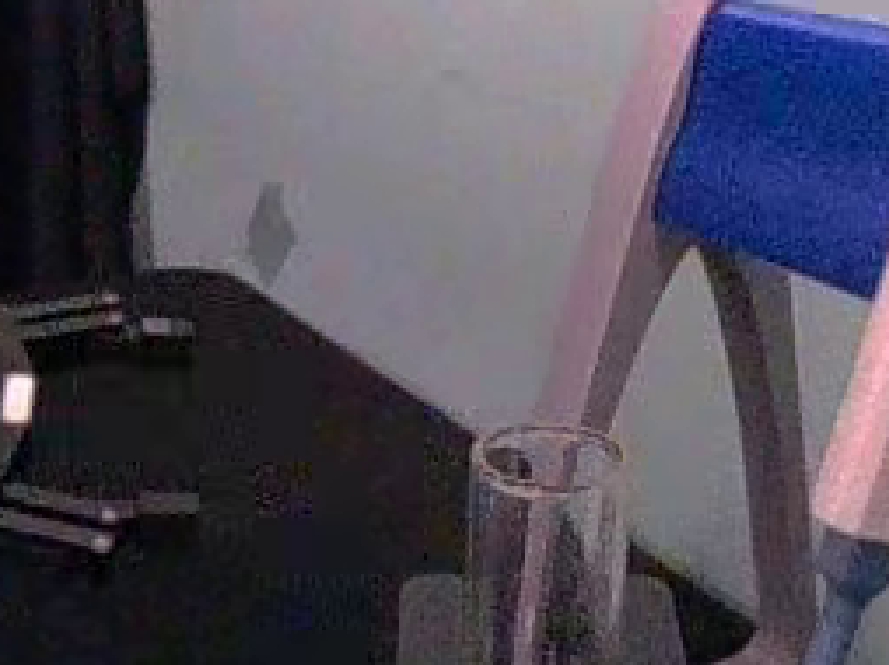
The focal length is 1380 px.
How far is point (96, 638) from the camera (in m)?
0.532
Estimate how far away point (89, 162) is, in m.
1.047
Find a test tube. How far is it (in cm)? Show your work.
Position in the image: (544, 533)
Opposite edges: (467, 661), (617, 661)
Span in pixels = 617 − 467 = 150 px
Actual span ≈ 1.6 cm
Distance = focal length × actual span ÷ span in pixels = 1380 × 1.6 ÷ 150 = 14.7 cm
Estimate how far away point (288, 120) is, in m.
0.866
